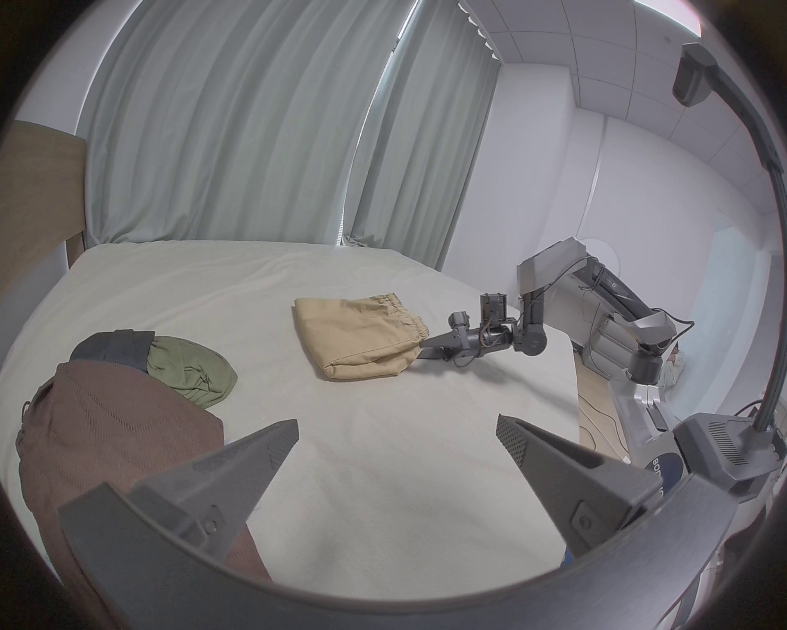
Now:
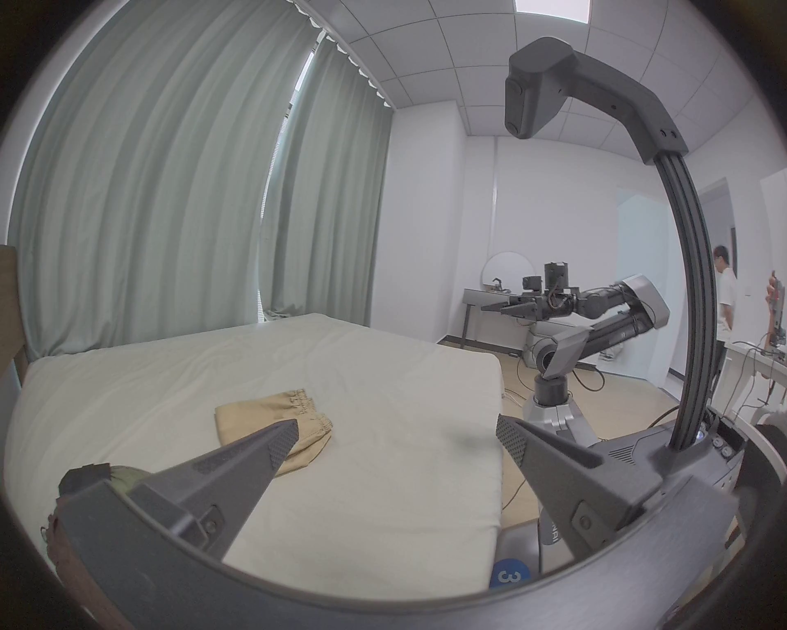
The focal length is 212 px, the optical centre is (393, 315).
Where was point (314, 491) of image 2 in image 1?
[404, 403]
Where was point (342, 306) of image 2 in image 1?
[417, 248]
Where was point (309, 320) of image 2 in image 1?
[385, 254]
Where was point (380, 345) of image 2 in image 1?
[460, 291]
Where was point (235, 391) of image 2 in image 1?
[317, 291]
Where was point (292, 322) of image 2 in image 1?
[370, 252]
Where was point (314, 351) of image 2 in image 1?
[395, 278]
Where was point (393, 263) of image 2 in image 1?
[478, 219]
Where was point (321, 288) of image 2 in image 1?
[402, 227]
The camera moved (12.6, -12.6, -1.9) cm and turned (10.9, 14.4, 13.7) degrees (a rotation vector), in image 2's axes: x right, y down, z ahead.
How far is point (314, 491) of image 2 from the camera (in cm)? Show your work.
In image 1: (404, 403)
Lens distortion: too large to triangulate
Depth by eye ≈ 30.5 cm
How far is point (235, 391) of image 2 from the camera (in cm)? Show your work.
In image 1: (317, 291)
Lens distortion: too large to triangulate
Depth by eye ≈ 53.2 cm
